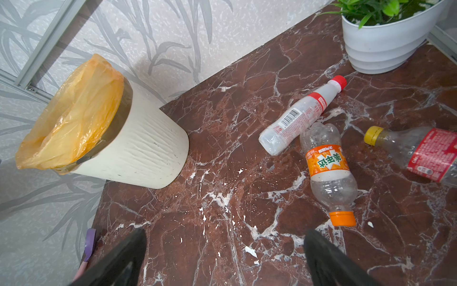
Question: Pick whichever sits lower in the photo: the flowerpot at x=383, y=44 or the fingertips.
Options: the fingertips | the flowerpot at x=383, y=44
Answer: the fingertips

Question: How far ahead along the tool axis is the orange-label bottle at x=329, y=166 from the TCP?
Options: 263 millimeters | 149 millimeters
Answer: 149 millimeters

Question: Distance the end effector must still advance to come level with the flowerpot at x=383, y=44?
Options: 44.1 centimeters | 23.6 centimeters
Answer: 23.6 centimeters

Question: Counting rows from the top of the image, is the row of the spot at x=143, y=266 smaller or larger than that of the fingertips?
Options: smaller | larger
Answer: larger

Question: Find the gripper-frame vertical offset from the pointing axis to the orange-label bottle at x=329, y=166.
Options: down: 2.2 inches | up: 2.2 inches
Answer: down: 2.2 inches

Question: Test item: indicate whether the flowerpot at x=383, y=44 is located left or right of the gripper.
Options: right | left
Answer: right

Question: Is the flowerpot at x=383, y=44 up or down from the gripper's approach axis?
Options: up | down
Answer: up

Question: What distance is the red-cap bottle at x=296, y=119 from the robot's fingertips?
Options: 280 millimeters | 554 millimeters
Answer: 280 millimeters

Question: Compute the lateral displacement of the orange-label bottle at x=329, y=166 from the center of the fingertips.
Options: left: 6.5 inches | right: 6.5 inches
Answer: right: 6.5 inches

